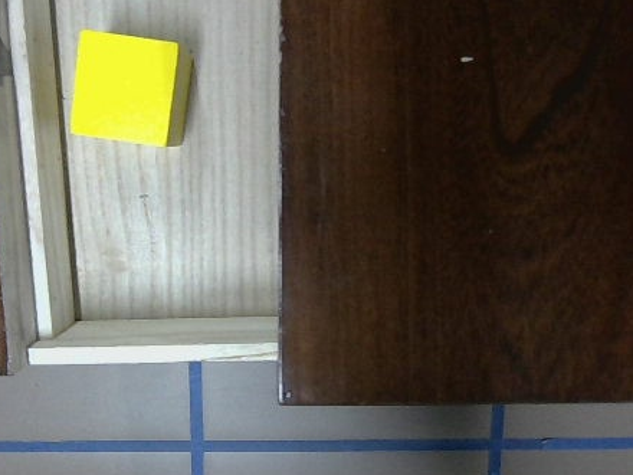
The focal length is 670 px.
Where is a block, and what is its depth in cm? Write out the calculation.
Position in the image: (131, 85)
Edges: (124, 140), (137, 37)
Span in pixels = √((137 - 124)² + (140 - 37)²) = 104 px
Actual span ≈ 4.9 cm
Distance from the camera = focal length × actual span / span in pixels = 670 × 4.9 / 104 = 31.6 cm
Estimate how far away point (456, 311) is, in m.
0.300
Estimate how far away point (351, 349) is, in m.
0.304
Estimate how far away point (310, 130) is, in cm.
28.6
